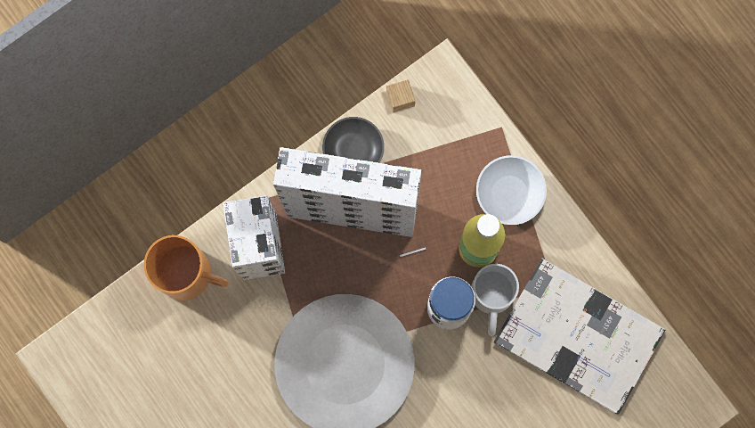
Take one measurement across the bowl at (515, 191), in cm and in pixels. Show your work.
Actual size ~ 10.5 cm
Opposite edges: (480, 174), (542, 205)
Size in pixels = sqrt((542 - 480)**2 + (205 - 174)**2) = 69 px
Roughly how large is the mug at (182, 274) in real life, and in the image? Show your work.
Actual size ~ 10.4 cm
Opposite edges: (153, 244), (201, 293)
Size in pixels = sqrt((201 - 153)**2 + (293 - 244)**2) = 69 px
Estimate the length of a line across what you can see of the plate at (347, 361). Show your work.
Actual size ~ 20.8 cm
Opposite edges: (274, 361), (413, 361)
Size in pixels = 413 - 274 = 139 px
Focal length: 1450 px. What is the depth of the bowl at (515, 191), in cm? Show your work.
Distance = focal length * actual size / size in pixels = 1450 * 10.5 / 69 = 220.7 cm
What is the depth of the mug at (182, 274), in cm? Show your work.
Distance = focal length * actual size / size in pixels = 1450 * 10.4 / 69 = 218.6 cm
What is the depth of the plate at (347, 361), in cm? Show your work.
Distance = focal length * actual size / size in pixels = 1450 * 20.8 / 139 = 217.0 cm
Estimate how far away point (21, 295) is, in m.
2.909
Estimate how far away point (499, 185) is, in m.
2.221
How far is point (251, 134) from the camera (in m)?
2.956
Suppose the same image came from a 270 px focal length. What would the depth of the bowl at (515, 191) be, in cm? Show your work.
Distance = focal length * actual size / size in pixels = 270 * 10.5 / 69 = 41.1 cm
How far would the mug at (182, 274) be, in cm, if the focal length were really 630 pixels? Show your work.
Distance = focal length * actual size / size in pixels = 630 * 10.4 / 69 = 95.0 cm
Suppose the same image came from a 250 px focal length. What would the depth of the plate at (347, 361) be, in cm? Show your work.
Distance = focal length * actual size / size in pixels = 250 * 20.8 / 139 = 37.4 cm
